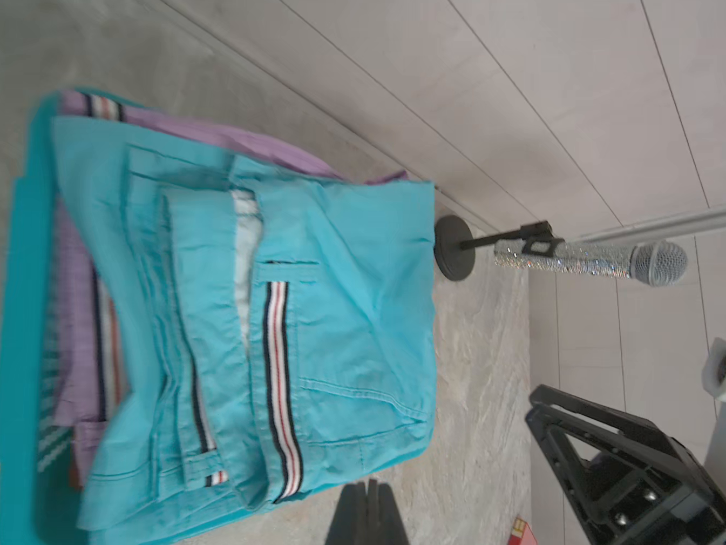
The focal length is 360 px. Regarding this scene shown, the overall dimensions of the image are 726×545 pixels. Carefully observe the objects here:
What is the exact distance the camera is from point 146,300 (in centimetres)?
22.1

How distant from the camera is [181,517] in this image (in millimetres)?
75

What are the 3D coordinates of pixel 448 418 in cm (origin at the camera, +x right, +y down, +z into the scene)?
(14.0, 22.2, 57.9)

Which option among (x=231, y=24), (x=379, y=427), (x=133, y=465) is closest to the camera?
(x=133, y=465)

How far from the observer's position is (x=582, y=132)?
0.501m

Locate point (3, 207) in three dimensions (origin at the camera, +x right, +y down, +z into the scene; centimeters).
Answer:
(-26.3, -4.5, 27.8)

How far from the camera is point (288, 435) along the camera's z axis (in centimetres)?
26.3

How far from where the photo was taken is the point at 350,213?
31.7cm

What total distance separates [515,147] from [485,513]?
576 millimetres

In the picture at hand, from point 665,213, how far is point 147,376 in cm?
83.6

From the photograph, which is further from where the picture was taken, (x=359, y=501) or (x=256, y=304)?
(x=256, y=304)

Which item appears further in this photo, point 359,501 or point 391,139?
point 391,139

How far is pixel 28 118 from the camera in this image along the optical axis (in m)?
0.293

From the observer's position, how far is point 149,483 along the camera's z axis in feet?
0.700

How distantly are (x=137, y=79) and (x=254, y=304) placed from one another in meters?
0.246

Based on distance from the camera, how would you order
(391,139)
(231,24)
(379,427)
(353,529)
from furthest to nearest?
(391,139) > (231,24) > (379,427) > (353,529)

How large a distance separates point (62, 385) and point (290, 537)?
28.3 centimetres

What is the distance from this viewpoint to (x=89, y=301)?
214 mm

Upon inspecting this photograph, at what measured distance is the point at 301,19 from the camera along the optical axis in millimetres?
408

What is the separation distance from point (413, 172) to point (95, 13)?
43.8 centimetres

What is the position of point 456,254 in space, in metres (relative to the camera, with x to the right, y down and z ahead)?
(0.162, -0.029, 0.618)

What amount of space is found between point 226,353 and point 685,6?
49.4 cm

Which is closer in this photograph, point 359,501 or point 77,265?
point 359,501
